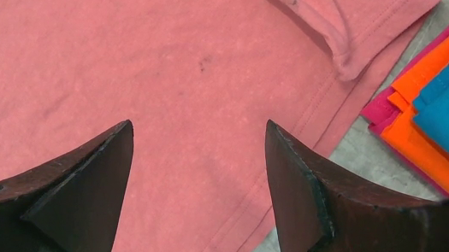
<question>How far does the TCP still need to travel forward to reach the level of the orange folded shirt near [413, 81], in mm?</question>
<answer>Estimated 65 mm.</answer>
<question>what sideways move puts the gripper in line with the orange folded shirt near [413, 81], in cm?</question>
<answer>My estimate is 14.0 cm right.</answer>
